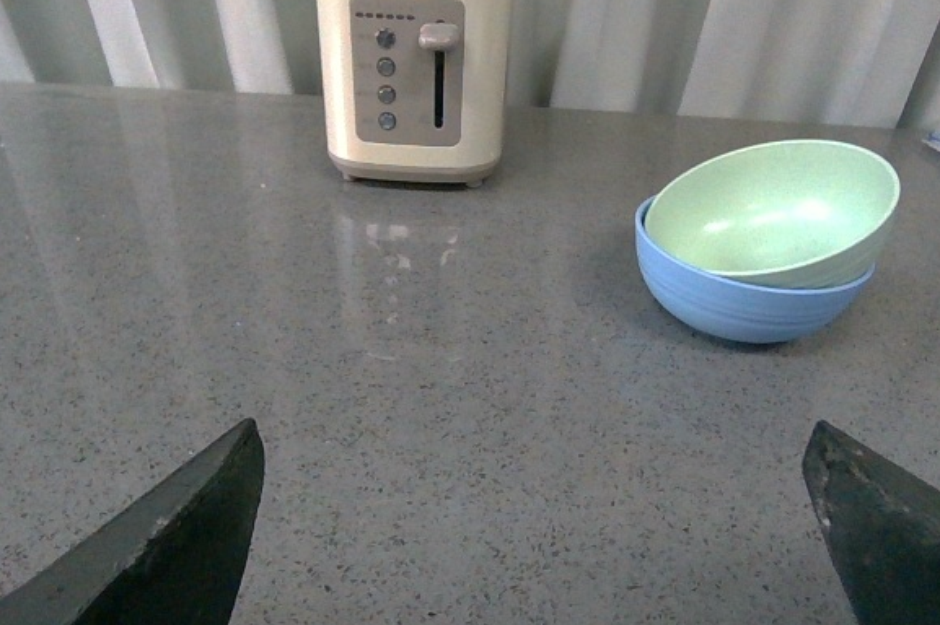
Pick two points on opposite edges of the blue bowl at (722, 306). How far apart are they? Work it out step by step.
Physical size ≈ 11.2 cm
Edges: (637, 252), (838, 314)
Size in the image = √((838 − 637)² + (314 − 252)²) = 210 px
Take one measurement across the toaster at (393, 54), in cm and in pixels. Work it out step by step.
Physical size ≈ 14.2 cm
Edges: (321, 51), (505, 61)
Size in the image = √((505 − 321)² + (61 − 51)²) = 184 px
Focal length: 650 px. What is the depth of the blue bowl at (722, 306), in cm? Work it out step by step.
Distance from the camera = focal length × physical size ÷ size in the image = 650 × 11.2 ÷ 210 = 34.7 cm
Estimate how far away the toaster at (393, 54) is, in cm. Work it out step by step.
Distance from the camera = focal length × physical size ÷ size in the image = 650 × 14.2 ÷ 184 = 50.2 cm
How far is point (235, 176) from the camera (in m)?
0.575
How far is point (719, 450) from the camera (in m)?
0.311
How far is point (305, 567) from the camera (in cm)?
25.0
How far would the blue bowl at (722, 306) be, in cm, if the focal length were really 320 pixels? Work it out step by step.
Distance from the camera = focal length × physical size ÷ size in the image = 320 × 11.2 ÷ 210 = 17.1 cm
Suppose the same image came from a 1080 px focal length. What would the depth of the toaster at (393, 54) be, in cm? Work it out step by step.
Distance from the camera = focal length × physical size ÷ size in the image = 1080 × 14.2 ÷ 184 = 83.3 cm
